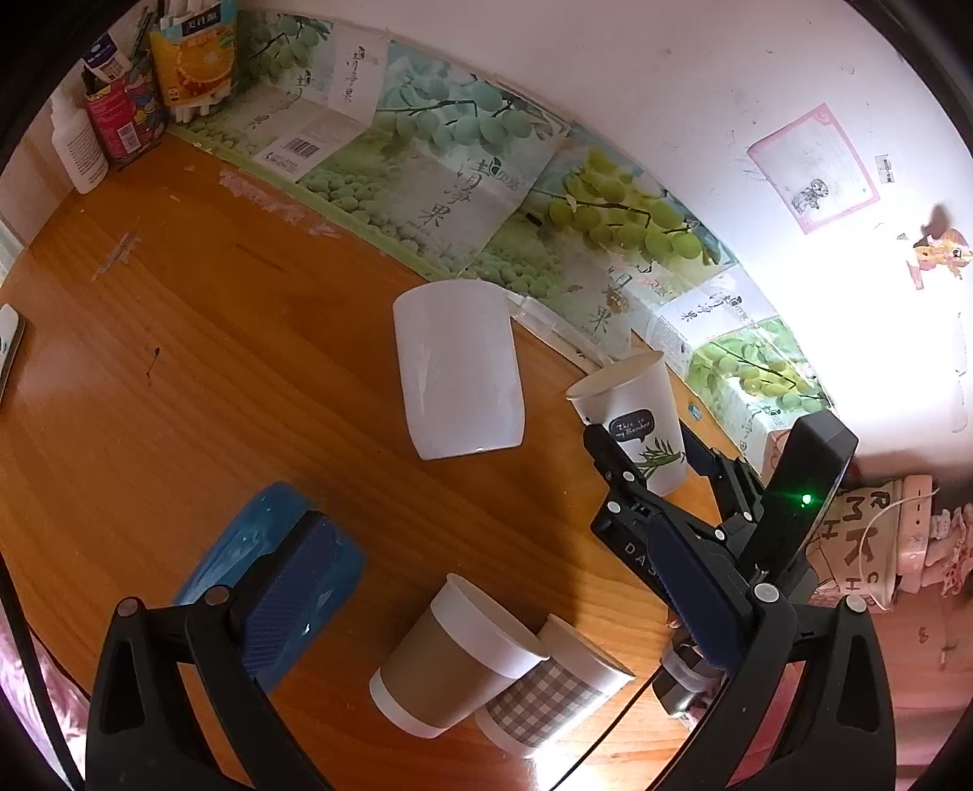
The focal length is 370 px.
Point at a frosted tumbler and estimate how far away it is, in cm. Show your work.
Position in the image: (454, 336)
Edges: (445, 281), (471, 453)
Span in pixels = √((471 − 445)² + (453 − 281)²) = 174 px
Real span ≈ 8.9 cm
Distance from the camera = focal length × real span / span in pixels = 370 × 8.9 / 174 = 18.9 cm
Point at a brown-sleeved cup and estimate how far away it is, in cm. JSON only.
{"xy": [467, 649], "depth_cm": 14.6}
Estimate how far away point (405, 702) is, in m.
0.139
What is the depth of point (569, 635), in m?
0.176
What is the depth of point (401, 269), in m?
0.238
